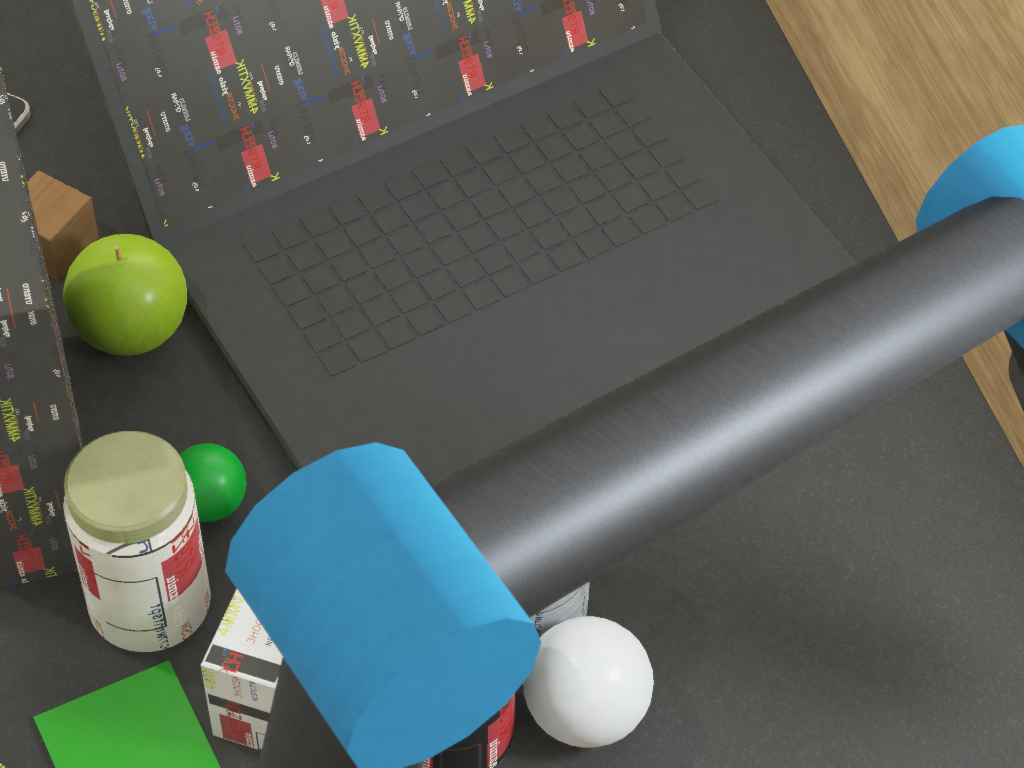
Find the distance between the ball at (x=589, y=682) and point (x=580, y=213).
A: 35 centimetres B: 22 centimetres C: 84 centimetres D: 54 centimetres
A: 35 centimetres
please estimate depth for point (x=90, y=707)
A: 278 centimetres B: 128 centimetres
B: 128 centimetres
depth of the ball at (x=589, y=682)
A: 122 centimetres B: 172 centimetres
A: 122 centimetres
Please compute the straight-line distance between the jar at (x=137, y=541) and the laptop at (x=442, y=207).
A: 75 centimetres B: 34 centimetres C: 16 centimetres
B: 34 centimetres
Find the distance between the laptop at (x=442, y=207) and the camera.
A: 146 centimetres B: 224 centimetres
A: 146 centimetres
